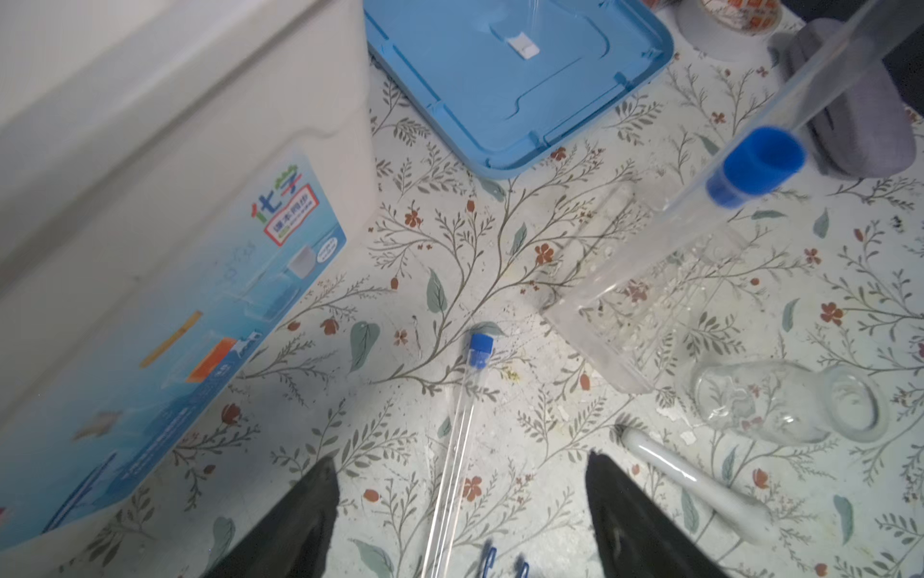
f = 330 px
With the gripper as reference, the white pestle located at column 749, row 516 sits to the right.
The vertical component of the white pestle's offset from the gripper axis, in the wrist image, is 12 cm down.
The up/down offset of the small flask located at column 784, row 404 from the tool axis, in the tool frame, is 4 cm down.
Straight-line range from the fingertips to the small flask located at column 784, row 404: 20 cm.
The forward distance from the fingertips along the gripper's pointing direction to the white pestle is 5 cm.
